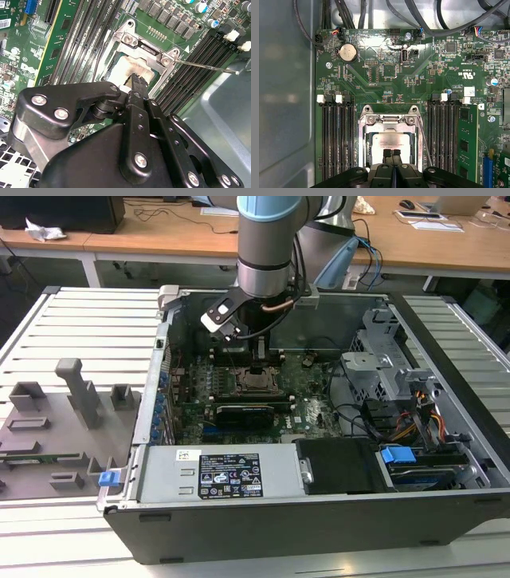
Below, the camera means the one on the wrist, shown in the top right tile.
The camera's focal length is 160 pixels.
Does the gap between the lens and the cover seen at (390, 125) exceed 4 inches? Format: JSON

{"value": true}

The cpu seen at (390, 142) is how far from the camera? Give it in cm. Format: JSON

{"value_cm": 17.7}

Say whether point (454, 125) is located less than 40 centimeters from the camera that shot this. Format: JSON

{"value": true}

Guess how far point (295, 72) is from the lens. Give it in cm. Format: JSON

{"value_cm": 14.9}

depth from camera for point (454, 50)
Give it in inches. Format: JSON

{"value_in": 7.3}

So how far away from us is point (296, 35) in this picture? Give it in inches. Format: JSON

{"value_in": 5.9}

